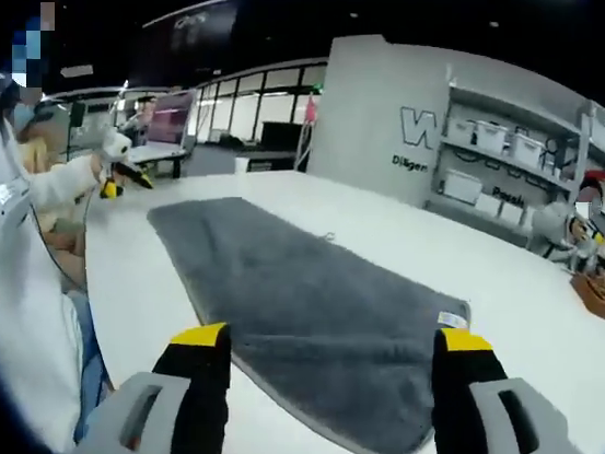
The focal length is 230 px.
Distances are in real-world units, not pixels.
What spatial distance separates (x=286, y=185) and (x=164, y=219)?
25.02 inches

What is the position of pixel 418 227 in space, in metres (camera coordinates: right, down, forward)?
(0.418, 0.001, 0.764)

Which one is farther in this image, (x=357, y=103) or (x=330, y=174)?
(x=330, y=174)

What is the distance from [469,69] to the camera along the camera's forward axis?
1693 millimetres

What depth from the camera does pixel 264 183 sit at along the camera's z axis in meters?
1.033

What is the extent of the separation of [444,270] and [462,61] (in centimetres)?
286.8

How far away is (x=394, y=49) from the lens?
7.083ft

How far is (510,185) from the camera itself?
5.732 ft

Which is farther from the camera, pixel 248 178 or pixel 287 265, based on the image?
pixel 248 178

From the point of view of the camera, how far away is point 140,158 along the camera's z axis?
646mm

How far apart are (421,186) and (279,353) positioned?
8.898 feet

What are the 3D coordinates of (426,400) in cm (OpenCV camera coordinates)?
(12.2, 18.3, 16.3)

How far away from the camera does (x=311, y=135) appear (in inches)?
113.56

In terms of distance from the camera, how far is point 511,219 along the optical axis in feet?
5.154

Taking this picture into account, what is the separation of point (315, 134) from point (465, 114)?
6.447ft

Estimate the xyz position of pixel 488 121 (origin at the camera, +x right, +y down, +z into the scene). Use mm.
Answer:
(1991, -1157, 1712)

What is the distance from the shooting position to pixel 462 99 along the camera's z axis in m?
1.707

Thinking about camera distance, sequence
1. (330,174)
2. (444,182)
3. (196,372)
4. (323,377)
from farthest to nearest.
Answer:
1. (330,174)
2. (444,182)
3. (323,377)
4. (196,372)

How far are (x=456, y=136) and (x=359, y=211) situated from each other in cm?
174.0

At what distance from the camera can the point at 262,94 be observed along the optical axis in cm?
430.6

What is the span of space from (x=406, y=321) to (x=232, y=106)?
19.470ft

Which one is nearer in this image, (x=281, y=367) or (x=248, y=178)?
(x=281, y=367)

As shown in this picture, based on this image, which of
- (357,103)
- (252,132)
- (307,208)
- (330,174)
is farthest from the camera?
(252,132)
